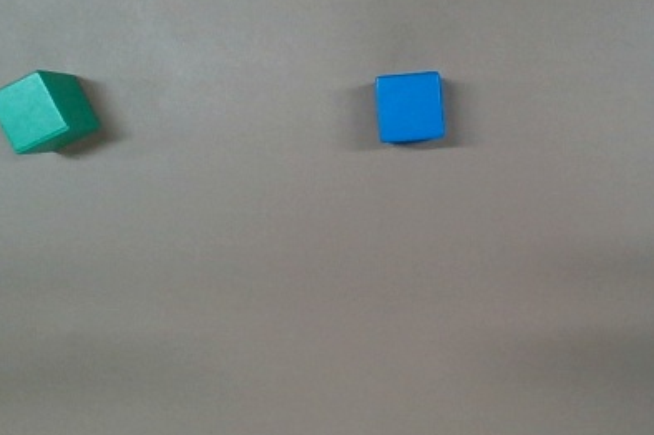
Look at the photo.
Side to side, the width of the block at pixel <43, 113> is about 6.7 cm.
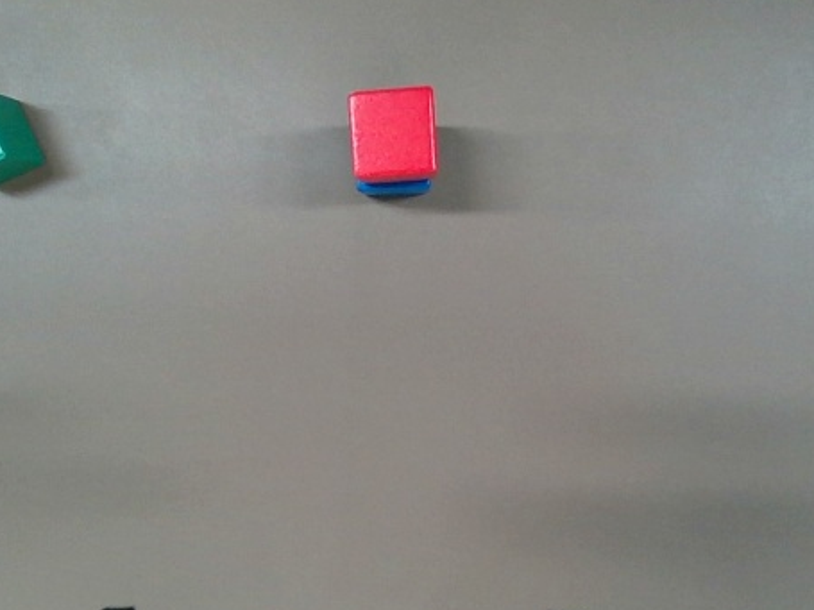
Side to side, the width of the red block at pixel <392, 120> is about 4.9 cm.
